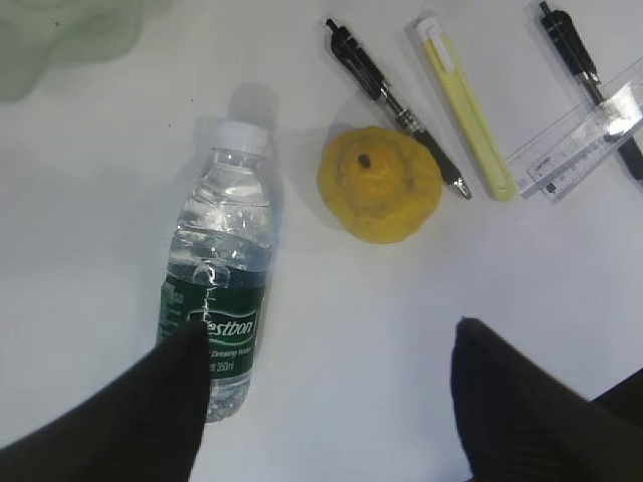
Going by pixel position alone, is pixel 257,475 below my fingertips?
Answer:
Yes.
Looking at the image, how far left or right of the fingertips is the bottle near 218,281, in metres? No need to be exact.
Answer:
Estimate: 0.06 m left.
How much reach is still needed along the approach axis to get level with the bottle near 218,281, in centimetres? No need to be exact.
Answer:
I'd say 15 cm.
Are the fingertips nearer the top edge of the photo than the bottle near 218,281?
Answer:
No.
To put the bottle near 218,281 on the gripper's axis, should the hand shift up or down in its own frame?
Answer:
It's down.
